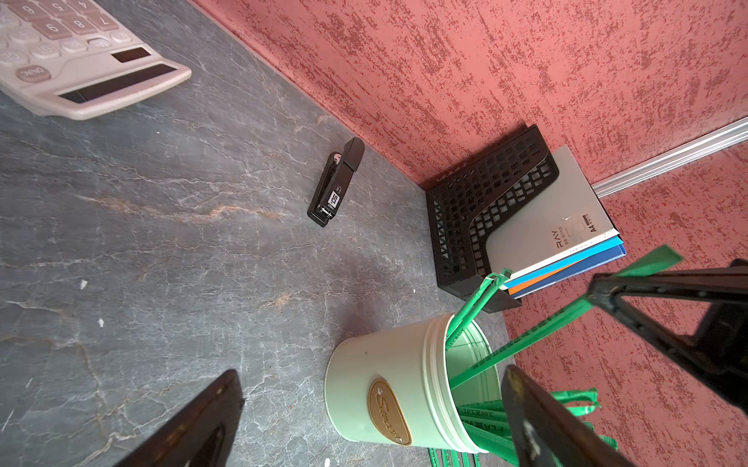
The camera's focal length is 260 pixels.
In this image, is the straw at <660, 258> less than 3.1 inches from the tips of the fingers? no
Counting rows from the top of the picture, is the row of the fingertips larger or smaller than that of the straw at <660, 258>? larger
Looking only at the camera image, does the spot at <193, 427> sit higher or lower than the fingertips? lower
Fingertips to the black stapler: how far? 13.3 inches
